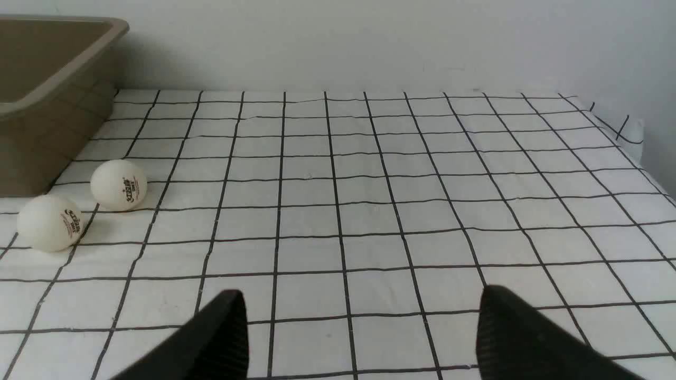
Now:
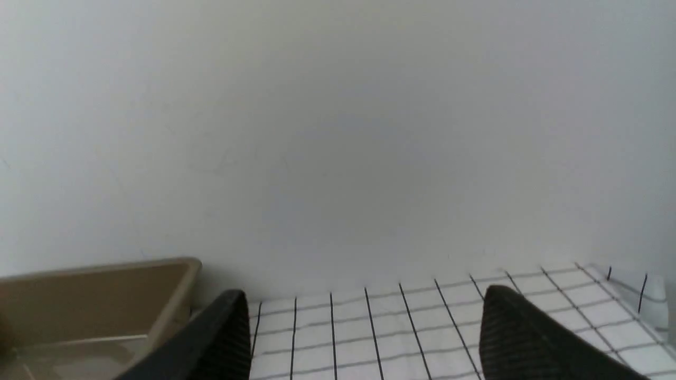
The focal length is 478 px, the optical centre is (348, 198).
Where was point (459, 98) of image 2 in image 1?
out of view
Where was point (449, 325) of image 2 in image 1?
[413, 133]
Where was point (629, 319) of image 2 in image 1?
[608, 146]
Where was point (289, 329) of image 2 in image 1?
[233, 118]
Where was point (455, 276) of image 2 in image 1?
[427, 93]
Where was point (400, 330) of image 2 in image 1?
[359, 132]
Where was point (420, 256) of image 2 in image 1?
[392, 61]
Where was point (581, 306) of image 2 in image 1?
[559, 130]
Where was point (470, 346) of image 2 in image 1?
[434, 152]
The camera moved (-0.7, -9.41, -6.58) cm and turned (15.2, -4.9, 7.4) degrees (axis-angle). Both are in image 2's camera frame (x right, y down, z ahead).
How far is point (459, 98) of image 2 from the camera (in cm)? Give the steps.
Same point in image 1: out of view, so can't triangulate
Depth ≈ 56.5 cm
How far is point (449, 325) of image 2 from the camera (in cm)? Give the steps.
Same point in image 1: (413, 133)
Lens distortion: small
Corrected for the turn = (413, 133) rotated by (-15.2, 4.9, -7.4) degrees = (454, 250)
Shift in y = 250 - 325 = -75 px
Pixels from centre = 250 - 198 = 52 px
Depth = (focal length × move down - pixels from centre × move ahead) / shift = (478 × (-9.41) - 52 × (-6.58)) / (-75) = (-4497.98 - (-342.16)) / (-75) = -4155.82 / (-75) = 55.4 cm
